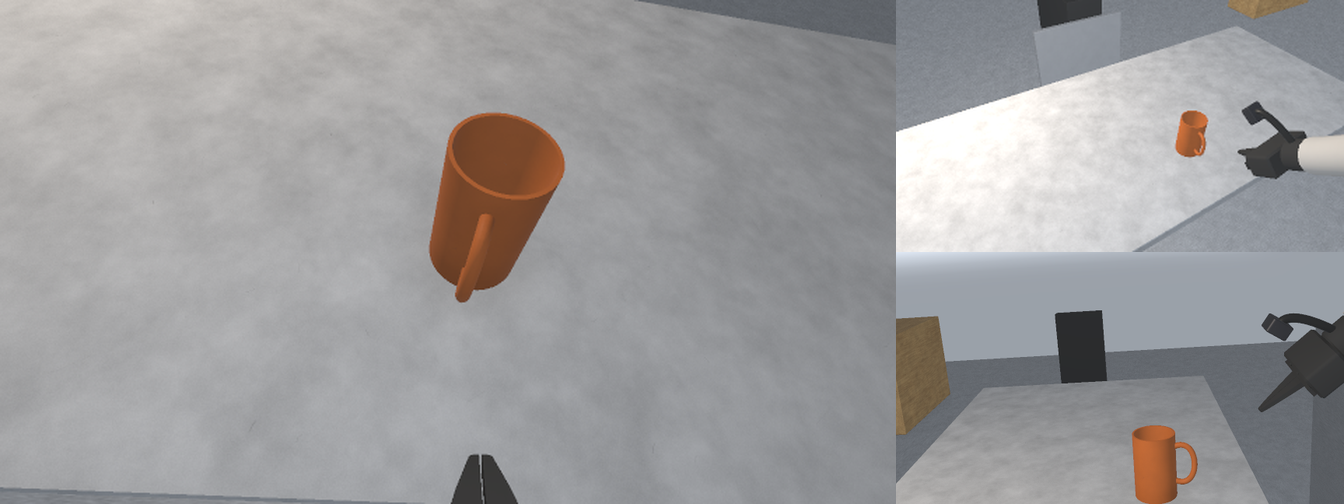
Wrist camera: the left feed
The camera's distance to the mug at (462,203) comes out to 24.4 cm.
The camera's distance to point (633,18) comes out to 60.4 cm.
The camera's distance to point (211,208) comes out to 32.8 cm.
The camera's distance to point (260,366) comes out to 26.9 cm.
The camera's distance to point (620,168) comes out to 42.3 cm.
The camera's distance to point (856,345) comes out to 34.4 cm.
